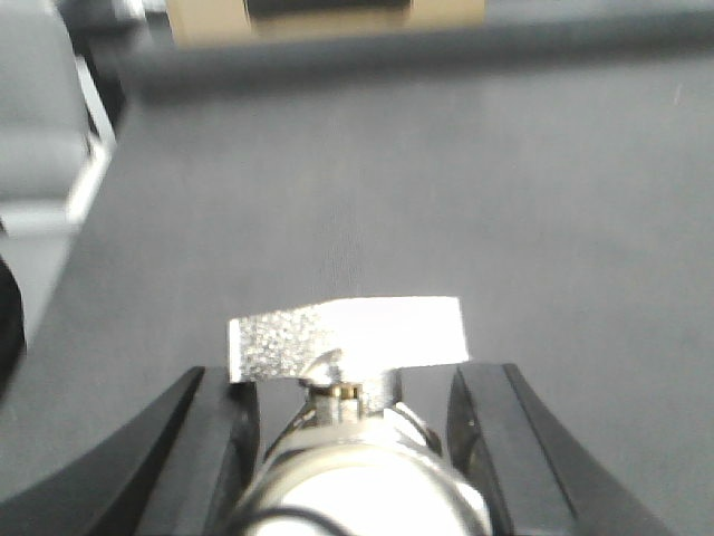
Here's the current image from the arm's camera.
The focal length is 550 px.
Distance (the flat silver handle at [345, 335], the conveyor at [469, 202]) ... 578 mm
farther item, the conveyor at [469, 202] vs the flat silver handle at [345, 335] ... The conveyor
which nearer pixel [579, 17] or pixel [418, 461] ... Pixel [418, 461]
viewer distance to pixel [508, 193] ... 660 mm
